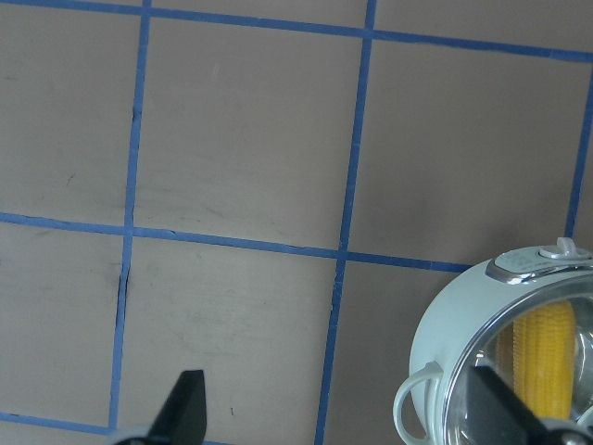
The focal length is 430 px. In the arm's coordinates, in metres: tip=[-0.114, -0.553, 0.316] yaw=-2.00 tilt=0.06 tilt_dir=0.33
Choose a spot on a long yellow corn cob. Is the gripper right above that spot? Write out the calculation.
Long yellow corn cob: pixel (544, 331)
Spot straight below the gripper: (322, 257)
Gap right in the image ≈ 0.196 m
Gap up in the image ≈ -0.054 m
Image right, in the arm's axes = (cos(yaw), sin(yaw)) = (cos(-2.00), sin(-2.00)) = (-0.416, -0.909)
Image up, in the arm's axes = (-sin(yaw), cos(yaw)) = (0.909, -0.416)
Move = gap right · image right + gap up · image up = 0.196 · (-0.416, -0.909) + (-0.054) · (0.909, -0.416) = (-0.131, -0.156) m
Goal = tip + move = (-0.114, -0.553) + (-0.131, -0.156) = (-0.245, -0.709) m
Length of the move = √((-0.131)² + (-0.156)²) = 0.204 m
Lined up (within 0.02 m)? 0.204 ≥ 0.02, so no
